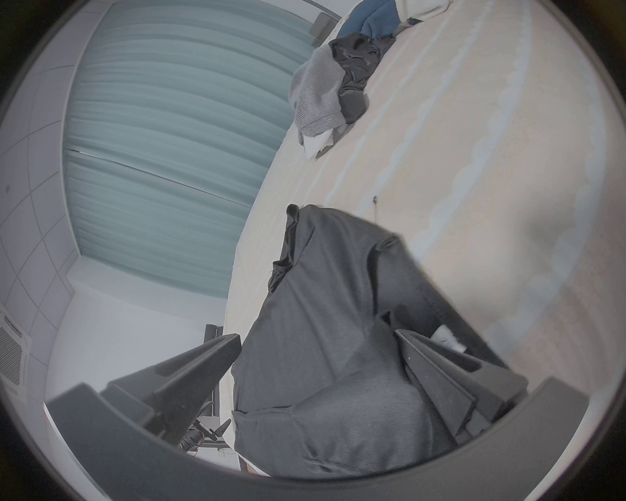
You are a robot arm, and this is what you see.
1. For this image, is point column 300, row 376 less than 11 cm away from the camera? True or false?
false
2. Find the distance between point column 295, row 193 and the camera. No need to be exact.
About 38 cm from the camera.
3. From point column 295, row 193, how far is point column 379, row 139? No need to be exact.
Roughly 24 cm in a straight line.
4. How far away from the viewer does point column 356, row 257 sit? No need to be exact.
Point column 356, row 257 sits about 15 cm away.
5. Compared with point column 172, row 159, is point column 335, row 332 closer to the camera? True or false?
true
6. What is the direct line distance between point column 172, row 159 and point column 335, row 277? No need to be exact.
The distance is about 175 cm.
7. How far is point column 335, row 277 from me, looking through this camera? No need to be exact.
Close to 17 cm.
